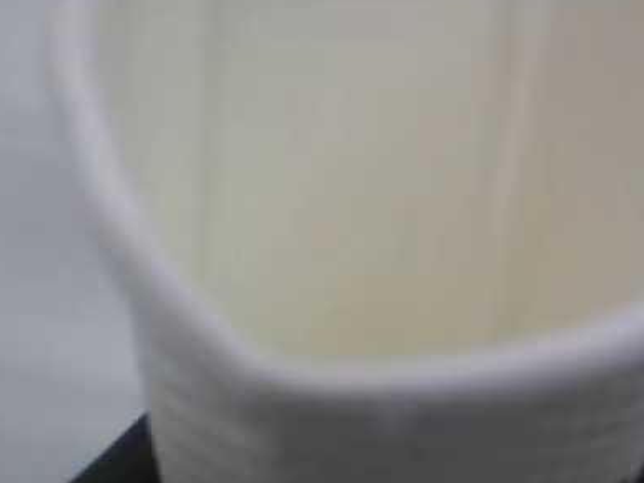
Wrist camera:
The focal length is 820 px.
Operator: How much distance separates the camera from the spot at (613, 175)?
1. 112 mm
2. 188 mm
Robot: 1
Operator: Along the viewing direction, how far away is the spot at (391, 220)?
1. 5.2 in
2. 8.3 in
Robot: 1
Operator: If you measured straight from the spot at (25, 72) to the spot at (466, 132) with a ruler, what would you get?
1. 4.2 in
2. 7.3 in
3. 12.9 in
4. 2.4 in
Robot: 3
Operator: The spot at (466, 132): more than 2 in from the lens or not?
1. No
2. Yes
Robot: 2
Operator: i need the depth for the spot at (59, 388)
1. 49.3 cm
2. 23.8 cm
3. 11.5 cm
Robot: 2
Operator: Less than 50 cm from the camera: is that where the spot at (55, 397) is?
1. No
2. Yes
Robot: 2
